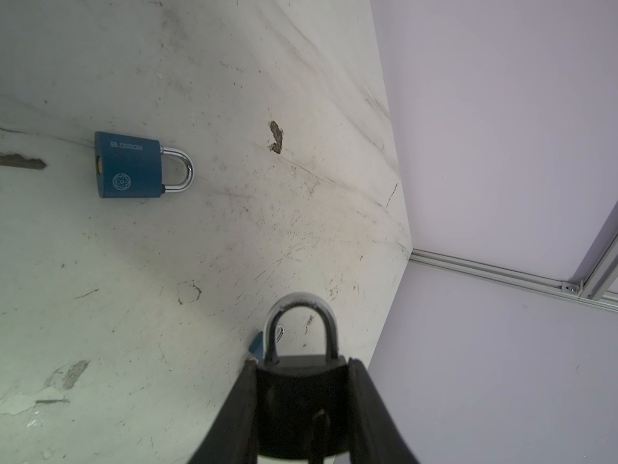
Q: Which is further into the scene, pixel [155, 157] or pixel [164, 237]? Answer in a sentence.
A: Pixel [164, 237], it's more distant.
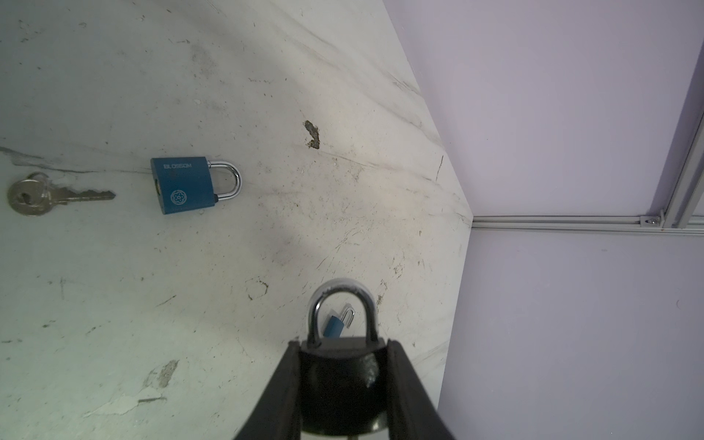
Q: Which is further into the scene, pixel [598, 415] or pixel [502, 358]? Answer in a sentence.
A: Pixel [502, 358], it's more distant.
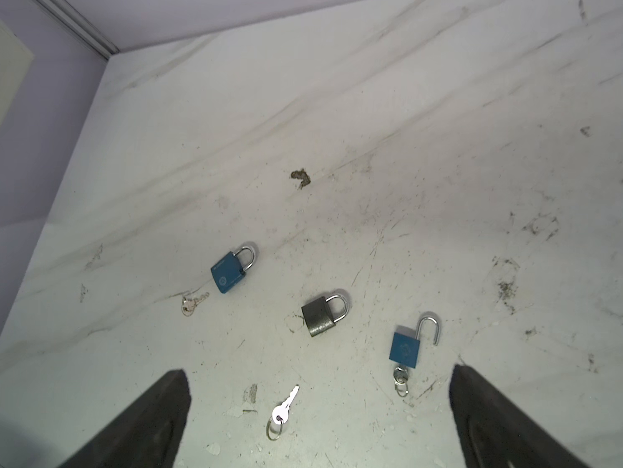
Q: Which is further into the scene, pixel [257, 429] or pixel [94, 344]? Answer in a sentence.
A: Pixel [94, 344], it's more distant.
